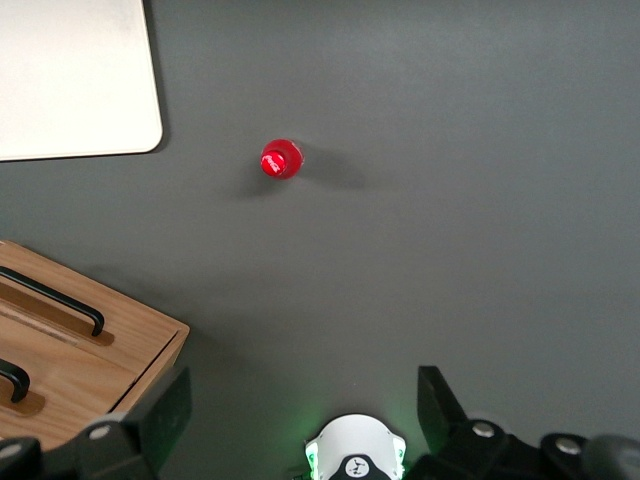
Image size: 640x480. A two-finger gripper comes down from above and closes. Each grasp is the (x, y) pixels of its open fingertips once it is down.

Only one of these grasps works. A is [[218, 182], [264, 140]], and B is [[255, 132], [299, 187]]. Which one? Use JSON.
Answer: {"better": "B", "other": "slips"}

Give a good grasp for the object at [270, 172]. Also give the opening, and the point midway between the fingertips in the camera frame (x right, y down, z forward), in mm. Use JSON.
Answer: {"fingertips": [[268, 138], [291, 182]], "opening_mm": 58, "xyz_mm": [-52, -95, 457]}

